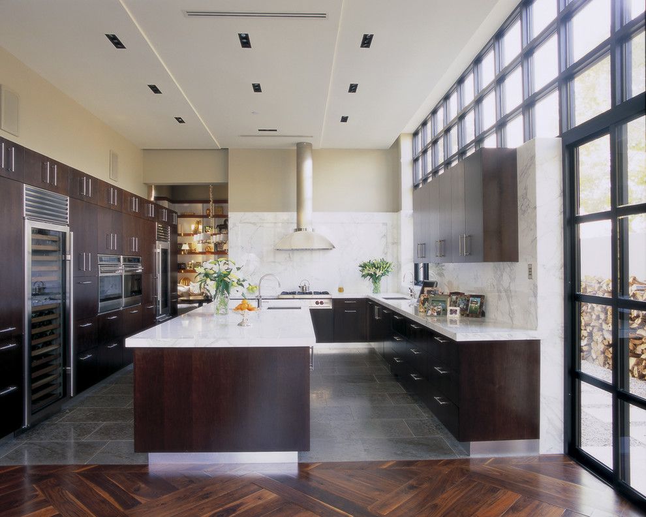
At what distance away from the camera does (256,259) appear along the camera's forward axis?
709 cm

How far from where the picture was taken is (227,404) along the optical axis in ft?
9.45

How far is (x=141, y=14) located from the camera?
3.29m

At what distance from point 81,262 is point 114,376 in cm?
169

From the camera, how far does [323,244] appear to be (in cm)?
673

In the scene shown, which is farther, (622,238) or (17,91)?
(17,91)

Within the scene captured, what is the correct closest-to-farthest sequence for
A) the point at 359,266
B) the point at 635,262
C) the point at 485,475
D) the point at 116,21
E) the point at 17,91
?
the point at 635,262 < the point at 485,475 < the point at 116,21 < the point at 17,91 < the point at 359,266

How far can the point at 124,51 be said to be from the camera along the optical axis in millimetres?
3861

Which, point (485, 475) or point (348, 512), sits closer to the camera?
point (348, 512)

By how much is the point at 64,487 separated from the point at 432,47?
4412 millimetres

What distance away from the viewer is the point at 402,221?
6.90 meters

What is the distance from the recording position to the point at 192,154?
730 centimetres

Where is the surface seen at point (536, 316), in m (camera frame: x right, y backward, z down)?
(1.51, -2.98, 0.41)

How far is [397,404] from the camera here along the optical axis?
13.5 feet

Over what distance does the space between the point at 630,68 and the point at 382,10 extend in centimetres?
180

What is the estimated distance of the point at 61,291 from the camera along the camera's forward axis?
3.99m

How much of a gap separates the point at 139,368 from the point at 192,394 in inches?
15.6

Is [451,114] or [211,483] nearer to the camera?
[211,483]

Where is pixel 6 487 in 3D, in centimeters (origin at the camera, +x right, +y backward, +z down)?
(-193, -257, 140)

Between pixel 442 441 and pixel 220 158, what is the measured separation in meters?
5.79

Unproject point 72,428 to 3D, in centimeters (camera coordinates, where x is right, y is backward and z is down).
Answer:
(-211, -355, 143)

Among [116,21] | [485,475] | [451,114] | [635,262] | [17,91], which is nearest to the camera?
[635,262]

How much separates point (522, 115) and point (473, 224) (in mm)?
1031
